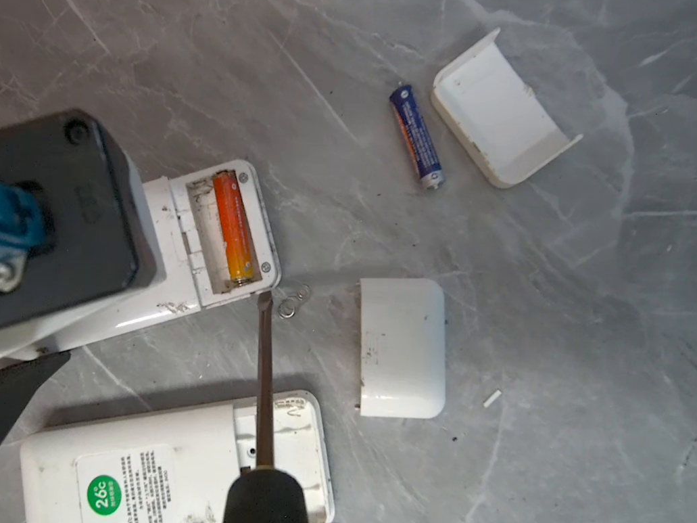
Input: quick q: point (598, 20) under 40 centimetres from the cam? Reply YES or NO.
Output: YES.
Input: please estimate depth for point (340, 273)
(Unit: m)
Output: 0.204 metres.
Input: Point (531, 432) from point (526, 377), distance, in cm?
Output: 2.1 centimetres.
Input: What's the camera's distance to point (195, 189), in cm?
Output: 19.1 centimetres.
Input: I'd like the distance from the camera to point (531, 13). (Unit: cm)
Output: 22.6 centimetres.
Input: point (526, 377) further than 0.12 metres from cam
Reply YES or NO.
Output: YES.
